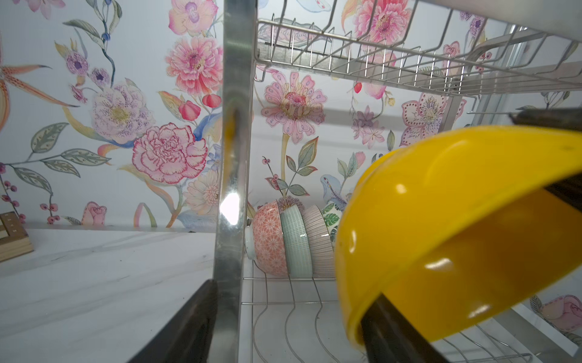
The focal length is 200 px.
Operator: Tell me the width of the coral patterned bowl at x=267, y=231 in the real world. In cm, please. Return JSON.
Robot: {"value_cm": 4.3}
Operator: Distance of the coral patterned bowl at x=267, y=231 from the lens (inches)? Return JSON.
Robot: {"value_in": 11.4}
